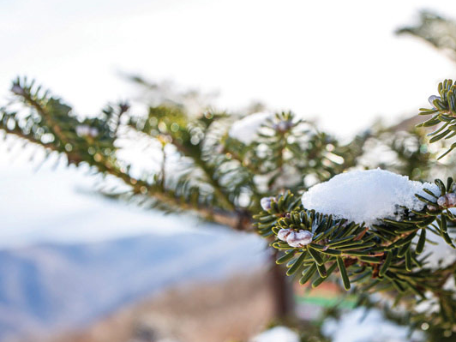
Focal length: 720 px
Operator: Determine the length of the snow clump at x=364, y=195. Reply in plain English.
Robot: The actual length of the snow clump at x=364, y=195 is close to 6.0 cm.
